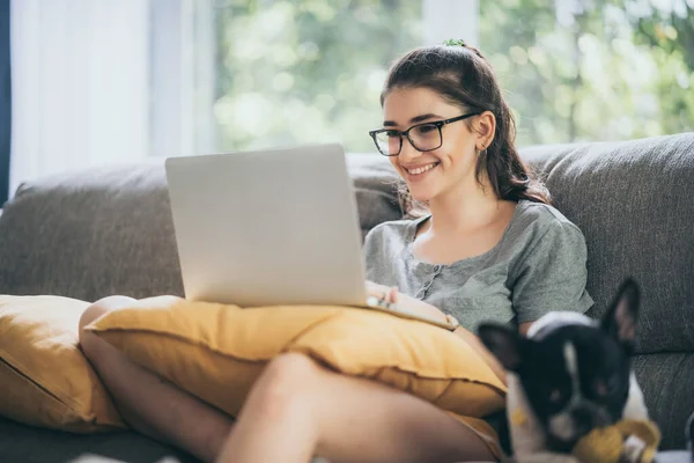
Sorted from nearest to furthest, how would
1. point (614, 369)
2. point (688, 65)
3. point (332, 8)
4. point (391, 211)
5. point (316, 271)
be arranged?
point (614, 369), point (316, 271), point (391, 211), point (688, 65), point (332, 8)

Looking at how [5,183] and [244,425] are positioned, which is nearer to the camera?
[244,425]

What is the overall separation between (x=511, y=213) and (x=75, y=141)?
6.35 feet

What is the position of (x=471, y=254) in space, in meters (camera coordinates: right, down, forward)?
(0.27, 0.05, 1.73)

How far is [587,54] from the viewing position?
2.83m

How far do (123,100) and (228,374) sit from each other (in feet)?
7.34

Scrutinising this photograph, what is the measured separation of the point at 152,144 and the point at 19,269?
4.43 ft

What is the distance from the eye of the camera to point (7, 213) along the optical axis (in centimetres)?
229

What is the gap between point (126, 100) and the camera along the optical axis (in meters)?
3.25

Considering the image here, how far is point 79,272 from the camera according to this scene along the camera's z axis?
2139mm

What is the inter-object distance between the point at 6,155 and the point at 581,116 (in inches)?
81.9

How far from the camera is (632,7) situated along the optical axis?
8.89 feet

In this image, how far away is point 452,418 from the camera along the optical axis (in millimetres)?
1289

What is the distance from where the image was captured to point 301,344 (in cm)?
117

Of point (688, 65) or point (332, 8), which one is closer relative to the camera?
point (688, 65)

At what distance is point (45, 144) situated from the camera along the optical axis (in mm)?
3008

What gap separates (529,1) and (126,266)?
175 cm

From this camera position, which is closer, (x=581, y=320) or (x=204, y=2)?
(x=581, y=320)

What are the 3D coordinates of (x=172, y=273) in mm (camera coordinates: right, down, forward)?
(-449, 109, 2045)

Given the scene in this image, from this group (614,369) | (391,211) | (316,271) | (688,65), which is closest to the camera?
(614,369)

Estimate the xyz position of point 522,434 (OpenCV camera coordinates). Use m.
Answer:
(0.25, 0.29, 1.15)

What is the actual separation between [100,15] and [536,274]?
224cm

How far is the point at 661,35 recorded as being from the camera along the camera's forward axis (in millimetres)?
2664
